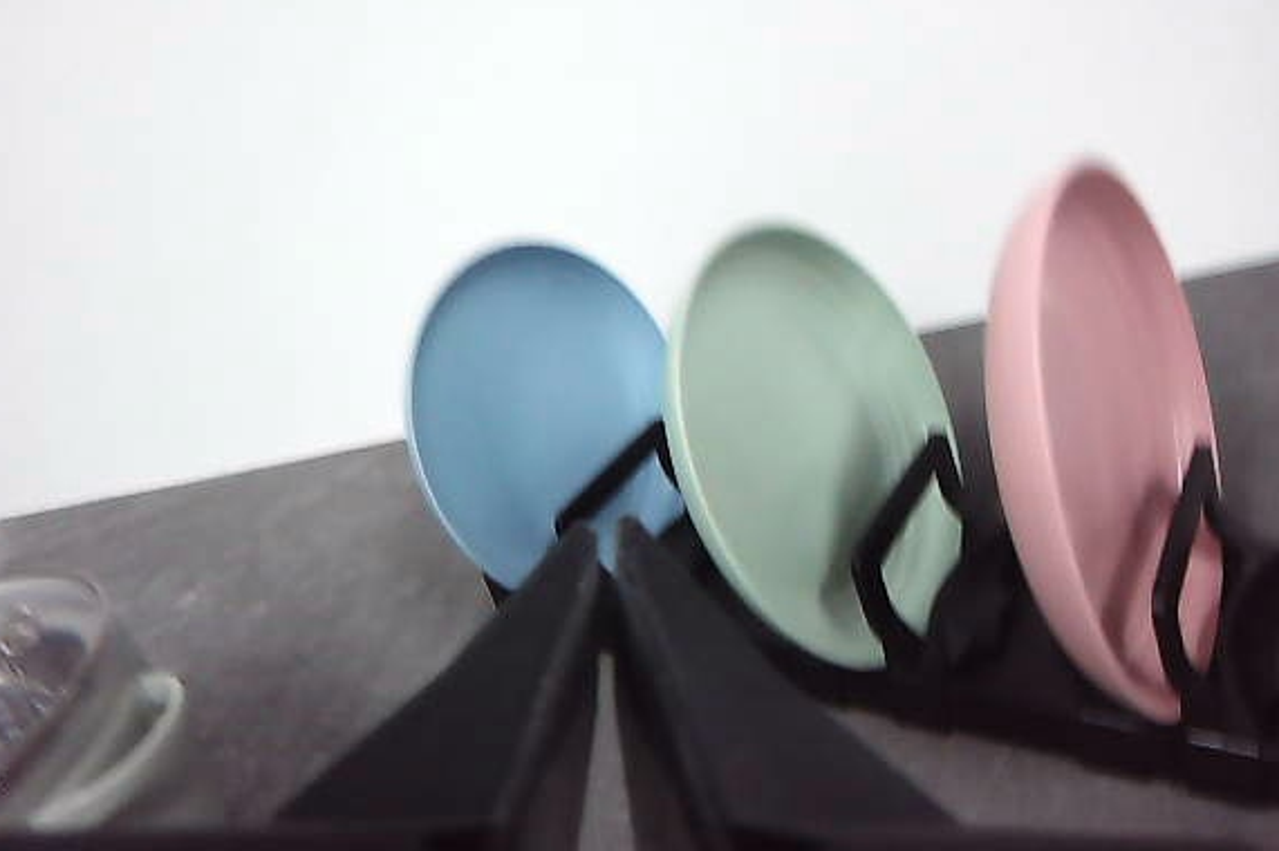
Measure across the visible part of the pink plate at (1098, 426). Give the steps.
Actual size ≈ 18.6 cm
Edges: (1059, 176), (1149, 717)
Size in pixels = √((1149 − 1059)² + (717 − 176)²) = 548 px
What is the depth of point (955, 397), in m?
0.658
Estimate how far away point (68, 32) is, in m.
0.808
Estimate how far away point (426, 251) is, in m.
0.824
